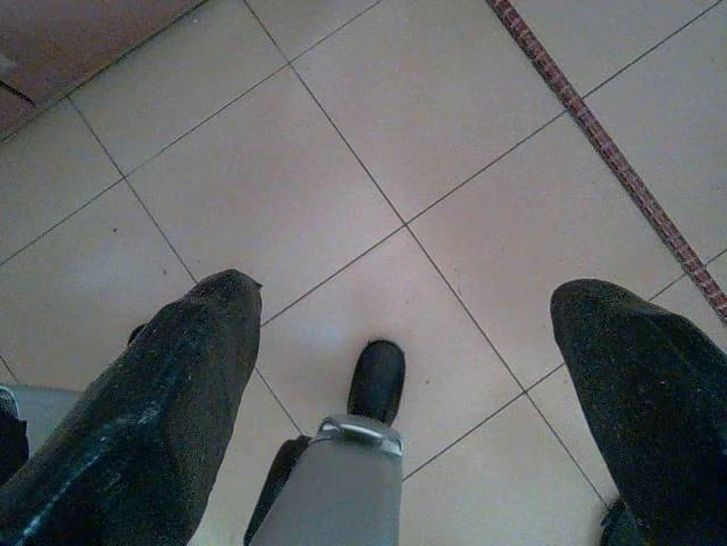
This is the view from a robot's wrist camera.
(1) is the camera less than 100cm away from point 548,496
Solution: yep
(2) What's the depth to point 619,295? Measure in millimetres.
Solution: 84
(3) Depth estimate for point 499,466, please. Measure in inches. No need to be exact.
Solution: 26
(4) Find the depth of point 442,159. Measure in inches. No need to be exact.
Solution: 26
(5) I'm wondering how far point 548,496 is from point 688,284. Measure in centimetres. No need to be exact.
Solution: 38
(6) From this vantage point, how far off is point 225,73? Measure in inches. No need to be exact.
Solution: 27
